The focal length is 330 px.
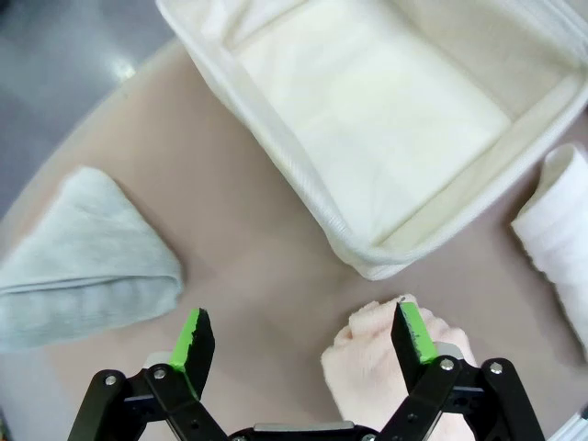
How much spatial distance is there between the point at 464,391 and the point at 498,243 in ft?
0.710

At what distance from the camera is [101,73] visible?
1.511 metres

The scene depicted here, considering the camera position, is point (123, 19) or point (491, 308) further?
point (123, 19)

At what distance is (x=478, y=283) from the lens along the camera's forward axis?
25.7 centimetres

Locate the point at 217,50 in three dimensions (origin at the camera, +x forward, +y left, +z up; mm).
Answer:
(249, 63, 145)

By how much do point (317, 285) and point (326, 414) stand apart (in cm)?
12.1

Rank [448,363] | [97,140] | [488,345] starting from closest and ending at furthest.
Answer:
[448,363], [488,345], [97,140]

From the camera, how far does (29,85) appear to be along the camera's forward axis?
1.676 m

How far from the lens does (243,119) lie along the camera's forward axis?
17.2cm

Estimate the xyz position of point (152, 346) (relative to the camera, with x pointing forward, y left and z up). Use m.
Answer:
(0.301, 0.141, -0.123)

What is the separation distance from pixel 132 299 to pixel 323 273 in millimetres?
158

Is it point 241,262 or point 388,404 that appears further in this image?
point 241,262

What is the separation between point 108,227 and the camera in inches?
9.69

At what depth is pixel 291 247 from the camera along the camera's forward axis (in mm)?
289

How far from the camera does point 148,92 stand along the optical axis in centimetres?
33.6

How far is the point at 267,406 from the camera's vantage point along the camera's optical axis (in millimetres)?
275

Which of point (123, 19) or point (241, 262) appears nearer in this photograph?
point (241, 262)

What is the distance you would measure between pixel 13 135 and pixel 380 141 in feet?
8.052

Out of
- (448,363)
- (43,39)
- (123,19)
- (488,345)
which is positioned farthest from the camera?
(43,39)

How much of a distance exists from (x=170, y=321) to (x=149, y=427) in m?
0.132

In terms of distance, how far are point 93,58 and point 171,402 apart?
84.20 inches

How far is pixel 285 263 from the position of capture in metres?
0.288

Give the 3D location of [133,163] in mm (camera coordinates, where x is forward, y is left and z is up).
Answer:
(328, 172, 66)
